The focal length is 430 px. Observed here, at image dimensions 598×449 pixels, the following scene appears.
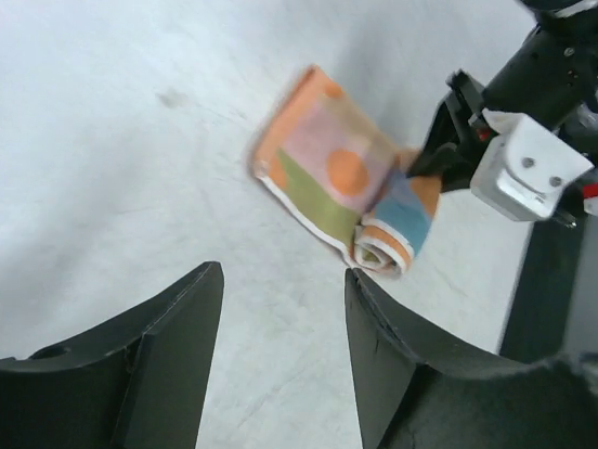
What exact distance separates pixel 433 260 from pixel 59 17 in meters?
0.39

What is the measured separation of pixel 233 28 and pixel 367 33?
15.9 cm

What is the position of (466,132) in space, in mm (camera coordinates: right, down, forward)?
(115, -63, 292)

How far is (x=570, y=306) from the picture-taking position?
0.60 m

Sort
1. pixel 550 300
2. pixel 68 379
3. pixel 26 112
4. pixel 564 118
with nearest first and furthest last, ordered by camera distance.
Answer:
1. pixel 68 379
2. pixel 26 112
3. pixel 564 118
4. pixel 550 300

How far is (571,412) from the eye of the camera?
0.03 m

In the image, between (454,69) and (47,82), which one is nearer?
(47,82)

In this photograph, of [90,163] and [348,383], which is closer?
[90,163]

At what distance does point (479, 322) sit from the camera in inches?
18.98

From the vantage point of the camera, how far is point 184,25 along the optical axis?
0.33 metres

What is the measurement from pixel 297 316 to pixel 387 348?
273 millimetres

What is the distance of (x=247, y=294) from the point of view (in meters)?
0.33

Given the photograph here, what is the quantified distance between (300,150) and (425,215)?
0.395ft

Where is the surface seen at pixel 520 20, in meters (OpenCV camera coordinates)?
(0.332, -0.305, 0.634)

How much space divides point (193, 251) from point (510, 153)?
21.4 cm

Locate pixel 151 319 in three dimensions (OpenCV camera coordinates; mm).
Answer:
(-33, 21, 94)

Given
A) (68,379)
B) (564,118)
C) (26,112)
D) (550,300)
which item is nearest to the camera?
(68,379)

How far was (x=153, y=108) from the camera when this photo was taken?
305 mm

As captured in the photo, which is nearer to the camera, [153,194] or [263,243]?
[153,194]

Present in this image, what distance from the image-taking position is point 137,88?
11.83 inches

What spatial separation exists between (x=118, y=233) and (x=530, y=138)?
0.26 meters

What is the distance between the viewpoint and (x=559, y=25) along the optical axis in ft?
0.77

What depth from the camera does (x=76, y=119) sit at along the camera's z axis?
27.5cm
